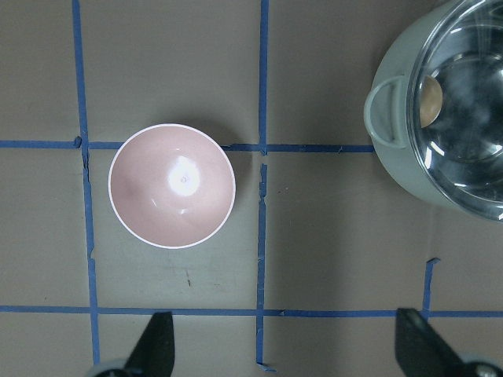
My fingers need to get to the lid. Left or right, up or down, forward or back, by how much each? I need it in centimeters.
right 23.4, up 14.3 and forward 29.9
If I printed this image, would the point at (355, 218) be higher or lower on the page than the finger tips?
higher
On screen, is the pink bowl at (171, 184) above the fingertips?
yes
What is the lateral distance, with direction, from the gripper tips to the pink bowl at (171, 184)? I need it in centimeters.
left 12.3
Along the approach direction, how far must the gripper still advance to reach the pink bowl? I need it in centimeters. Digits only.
33.2
